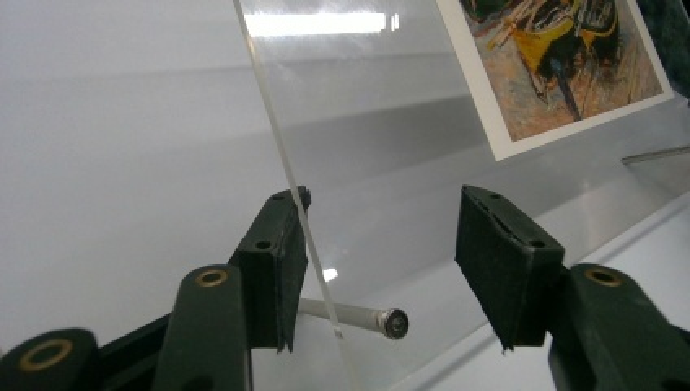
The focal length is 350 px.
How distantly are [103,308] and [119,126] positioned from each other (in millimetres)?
95

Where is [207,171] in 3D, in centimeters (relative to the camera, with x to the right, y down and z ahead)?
(-6.9, -1.2, 17.7)

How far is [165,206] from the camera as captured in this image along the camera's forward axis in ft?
0.525

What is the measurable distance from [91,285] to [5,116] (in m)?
0.101

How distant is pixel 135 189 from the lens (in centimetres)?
16.0

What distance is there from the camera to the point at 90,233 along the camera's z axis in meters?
0.144

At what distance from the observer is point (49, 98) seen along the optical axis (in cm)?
17.7

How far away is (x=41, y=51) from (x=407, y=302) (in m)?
0.239

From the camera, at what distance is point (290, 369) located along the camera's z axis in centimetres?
13.4

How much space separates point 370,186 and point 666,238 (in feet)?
0.734

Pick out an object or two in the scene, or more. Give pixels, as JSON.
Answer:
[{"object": "small metal pin", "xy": [366, 318]}]

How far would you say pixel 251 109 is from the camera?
0.697 feet

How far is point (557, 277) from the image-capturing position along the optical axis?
7.0cm

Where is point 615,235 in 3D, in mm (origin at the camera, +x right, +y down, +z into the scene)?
(190, 28, 245)

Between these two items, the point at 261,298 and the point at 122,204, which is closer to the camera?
the point at 261,298

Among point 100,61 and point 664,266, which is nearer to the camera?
point 100,61

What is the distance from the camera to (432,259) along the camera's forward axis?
190 mm

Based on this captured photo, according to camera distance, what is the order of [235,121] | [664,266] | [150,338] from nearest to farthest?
1. [150,338]
2. [235,121]
3. [664,266]
